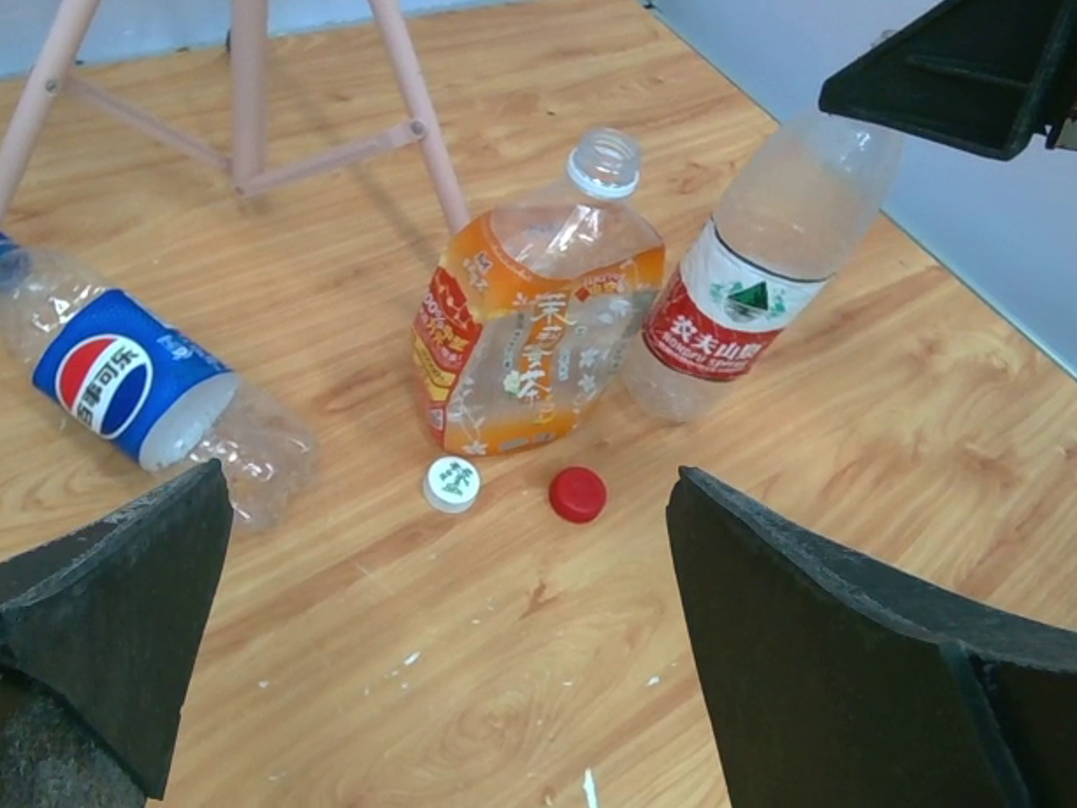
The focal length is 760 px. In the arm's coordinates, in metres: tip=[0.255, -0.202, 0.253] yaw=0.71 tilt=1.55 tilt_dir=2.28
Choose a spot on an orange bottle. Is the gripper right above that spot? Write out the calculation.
Orange bottle: pixel (549, 276)
Going straight down, the gripper lands at: (345, 755)
Offset right in the picture ≈ 0.061 m
Offset up in the picture ≈ 0.168 m
Picture right, in the arm's axes = (cos(yaw), sin(yaw)) = (cos(0.71), sin(0.71)) = (0.758, 0.652)
Picture up, in the arm's axes = (-sin(yaw), cos(yaw)) = (-0.652, 0.758)
Move = offset right * picture right + offset up * picture up = 0.061 * (0.758, 0.652) + 0.168 * (-0.652, 0.758) = (-0.063, 0.167) m
Target = tip + move = (0.255, -0.202) + (-0.063, 0.167) = (0.192, -0.035) m
Distance to move = sqrt((-0.063)^2 + 0.167^2) = 0.178 m
Lined up (within 0.02 m)? 0.178 >= 0.02, so no
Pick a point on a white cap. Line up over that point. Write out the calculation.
White cap: pixel (450, 483)
Going straight down, the gripper lands at: (345, 755)
Offset right in the picture ≈ 0.044 m
Offset up in the picture ≈ 0.137 m
Picture right, in the arm's axes = (cos(yaw), sin(yaw)) = (cos(0.71), sin(0.71)) = (0.758, 0.652)
Picture up, in the arm's axes = (-sin(yaw), cos(yaw)) = (-0.652, 0.758)
Move = offset right * picture right + offset up * picture up = 0.044 * (0.758, 0.652) + 0.137 * (-0.652, 0.758) = (-0.056, 0.133) m
Target = tip + move = (0.255, -0.202) + (-0.056, 0.133) = (0.199, -0.069) m
Distance to move = sqrt((-0.056)^2 + 0.133^2) = 0.144 m
Lined up to begin with (within 0.02 m)? 0.144 >= 0.02, so no
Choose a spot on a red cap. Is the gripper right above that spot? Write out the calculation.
Red cap: pixel (580, 492)
Going straight down, the gripper lands at: (345, 755)
Offset right in the picture ≈ 0.118 m
Offset up in the picture ≈ 0.141 m
Picture right, in the arm's axes = (cos(yaw), sin(yaw)) = (cos(0.71), sin(0.71)) = (0.758, 0.652)
Picture up, in the arm's axes = (-sin(yaw), cos(yaw)) = (-0.652, 0.758)
Move = offset right * picture right + offset up * picture up = 0.118 * (0.758, 0.652) + 0.141 * (-0.652, 0.758) = (-0.002, 0.184) m
Target = tip + move = (0.255, -0.202) + (-0.002, 0.184) = (0.253, -0.018) m
Distance to move = sqrt((-0.002)^2 + 0.184^2) = 0.184 m
Lined up (within 0.02 m)? 0.184 >= 0.02, so no
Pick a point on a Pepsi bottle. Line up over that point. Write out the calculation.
Pepsi bottle: pixel (129, 376)
Going straight down, the gripper lands at: (345, 755)
Offset right in the picture ≈ -0.124 m
Offset up in the picture ≈ 0.152 m
Picture right, in the arm's axes = (cos(yaw), sin(yaw)) = (cos(0.71), sin(0.71)) = (0.758, 0.652)
Picture up, in the arm's axes = (-sin(yaw), cos(yaw)) = (-0.652, 0.758)
Move = offset right * picture right + offset up * picture up = -0.124 * (0.758, 0.652) + 0.152 * (-0.652, 0.758) = (-0.193, 0.034) m
Target = tip + move = (0.255, -0.202) + (-0.193, 0.034) = (0.062, -0.168) m
Distance to move = sqrt((-0.193)^2 + 0.034^2) = 0.196 m
Lined up to begin with (within 0.02 m)? 0.196 >= 0.02, so no
